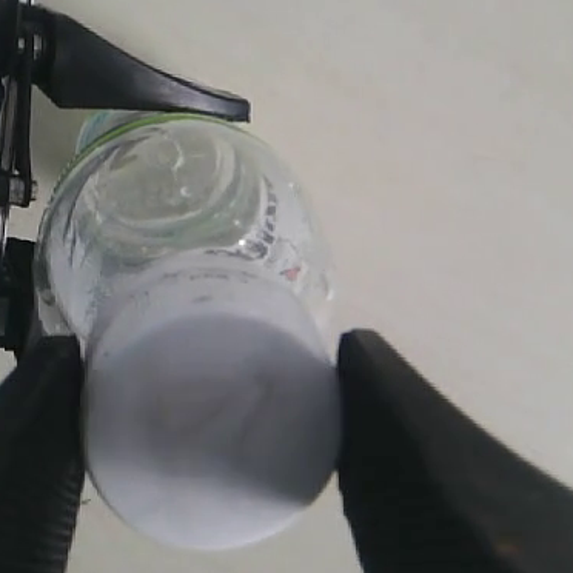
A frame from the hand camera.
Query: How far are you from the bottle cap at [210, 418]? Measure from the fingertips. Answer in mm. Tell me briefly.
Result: Measured from the fingertips, the bottle cap at [210, 418] is 19 mm away.
